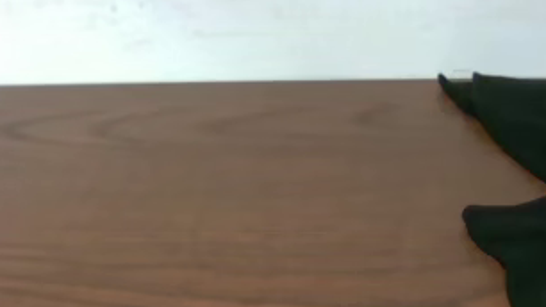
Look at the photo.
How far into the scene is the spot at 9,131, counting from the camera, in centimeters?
56.0 centimeters.
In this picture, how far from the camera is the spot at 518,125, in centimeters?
47.7 centimeters.
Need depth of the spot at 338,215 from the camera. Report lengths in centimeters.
40.1 centimeters.
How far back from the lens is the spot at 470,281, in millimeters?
330 millimeters.
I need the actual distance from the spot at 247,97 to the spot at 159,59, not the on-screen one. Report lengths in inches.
4.3 inches.
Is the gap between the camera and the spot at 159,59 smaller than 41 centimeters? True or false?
False.
